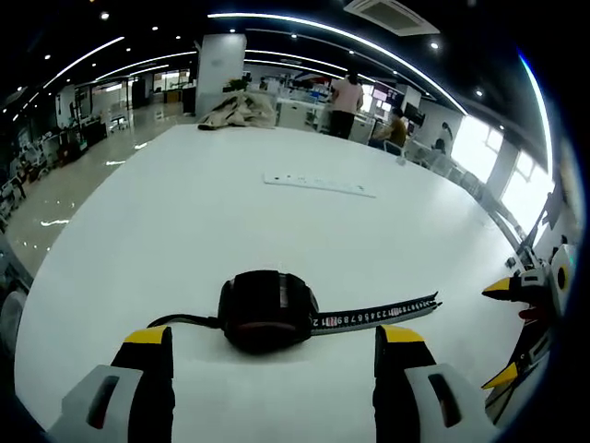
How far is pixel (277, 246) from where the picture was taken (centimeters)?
roughly 29.1 centimeters
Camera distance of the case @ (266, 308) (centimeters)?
roughly 13.3 centimeters
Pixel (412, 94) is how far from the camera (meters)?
roughly 3.723 meters
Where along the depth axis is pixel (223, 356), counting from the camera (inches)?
roughly 6.5 inches
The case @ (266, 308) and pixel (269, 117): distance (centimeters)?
roughly 95.0 centimeters
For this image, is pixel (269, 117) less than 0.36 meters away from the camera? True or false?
false
